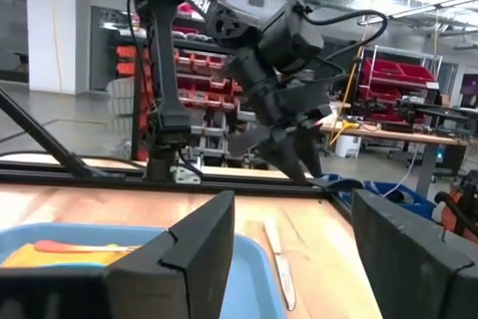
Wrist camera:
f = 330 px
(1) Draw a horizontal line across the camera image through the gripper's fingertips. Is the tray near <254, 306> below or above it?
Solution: below
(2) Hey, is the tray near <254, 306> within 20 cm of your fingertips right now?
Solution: no
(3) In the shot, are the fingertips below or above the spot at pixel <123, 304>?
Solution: above
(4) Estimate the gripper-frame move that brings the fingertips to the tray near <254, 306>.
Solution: left by 1.9 cm, down by 23.9 cm, forward by 18.2 cm
